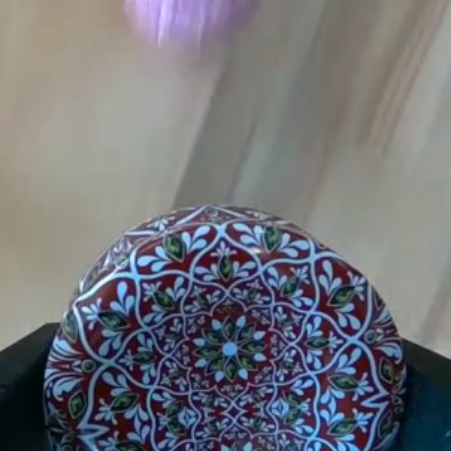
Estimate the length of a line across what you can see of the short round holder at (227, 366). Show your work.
True size ≈ 6.1 cm
Edge pixels: (45, 371), (406, 371)
Size in pixels = 406 - 45 = 361 px
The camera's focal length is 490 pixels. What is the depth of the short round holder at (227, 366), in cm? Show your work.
Depth = focal length × true size / size in pixels = 490 × 6.1 / 361 = 8.3 cm
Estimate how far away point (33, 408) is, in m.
0.084
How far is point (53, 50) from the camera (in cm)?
20.8
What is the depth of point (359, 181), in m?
0.255
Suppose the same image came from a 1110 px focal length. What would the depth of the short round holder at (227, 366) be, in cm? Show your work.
Depth = focal length × true size / size in pixels = 1110 × 6.1 / 361 = 18.8 cm
